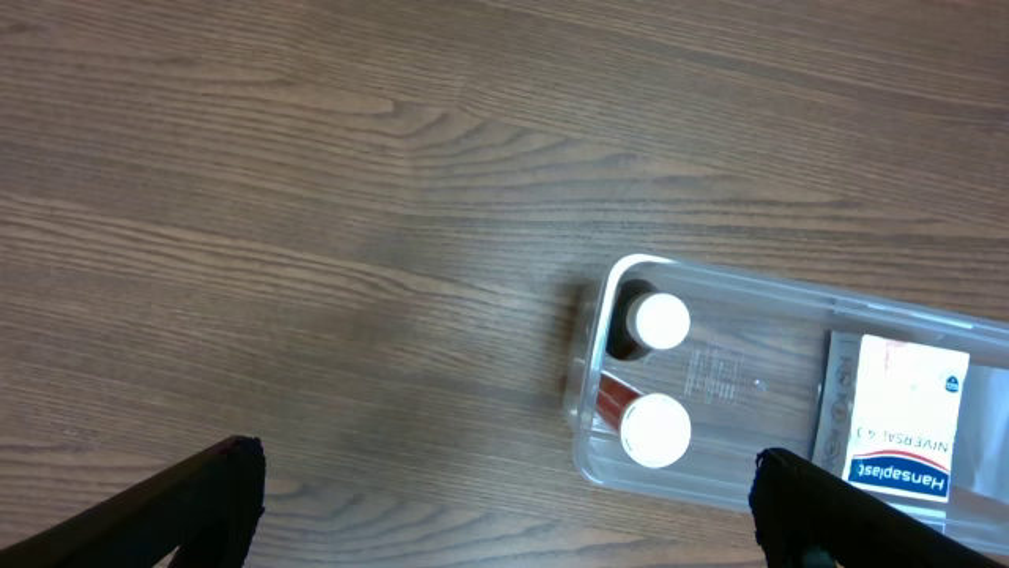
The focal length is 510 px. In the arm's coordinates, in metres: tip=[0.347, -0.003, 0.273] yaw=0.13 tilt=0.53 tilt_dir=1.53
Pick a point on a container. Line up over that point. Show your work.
Container: pixel (744, 369)
Going straight down, the gripper lands at: (467, 354)
Offset right in the image ≈ 0.212 m
Offset up in the image ≈ -0.012 m
Image right, in the arm's axes = (cos(yaw), sin(yaw)) = (cos(0.13), sin(0.13)) = (0.992, 0.130)
Image up, in the arm's axes = (-sin(yaw), cos(yaw)) = (-0.130, 0.992)
Move = offset right × image right + offset up × image up = 0.212 × (0.992, 0.130) + (-0.012) × (-0.130, 0.992) = (0.212, 0.016) m
New position = tip + move = (0.347, -0.003) + (0.212, 0.016) = (0.559, 0.013) m
Distance to move = √(0.212² + 0.016²) = 0.213 m
Lined up to begin with (within 0.02 m)? 0.213 ≥ 0.02, so no
